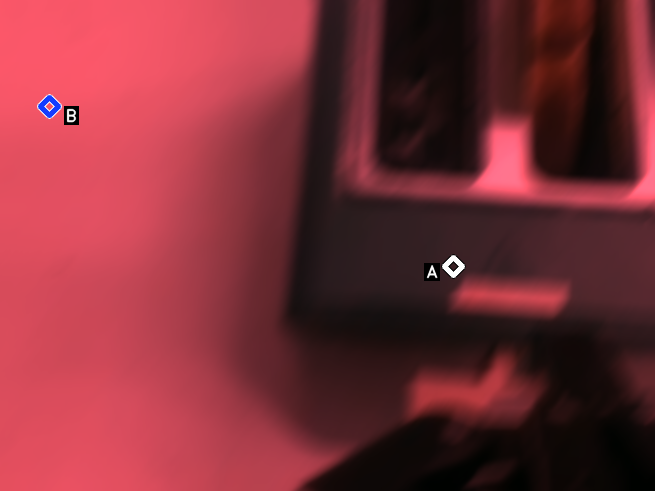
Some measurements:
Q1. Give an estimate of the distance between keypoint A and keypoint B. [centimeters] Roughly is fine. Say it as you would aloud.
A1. twenty-nine centimetres

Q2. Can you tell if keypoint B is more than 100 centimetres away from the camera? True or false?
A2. false

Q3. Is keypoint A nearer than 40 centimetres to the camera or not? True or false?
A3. true

